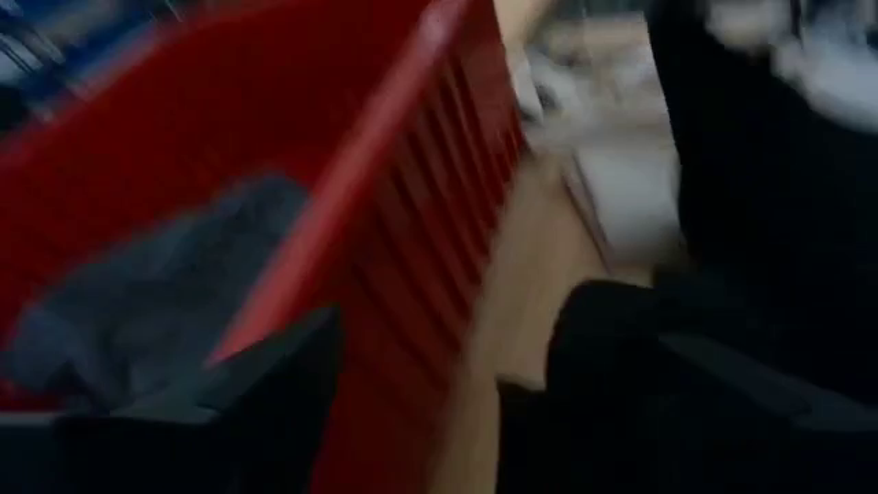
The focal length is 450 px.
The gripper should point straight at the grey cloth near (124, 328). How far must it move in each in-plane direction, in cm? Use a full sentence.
Before approaching the grey cloth, the arm must first move 25.2 cm to the left and 11.3 cm down.

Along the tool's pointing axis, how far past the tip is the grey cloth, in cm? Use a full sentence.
Along the gripper's pointing direction, the grey cloth lies ahead of the fingertips by 19.5 cm.

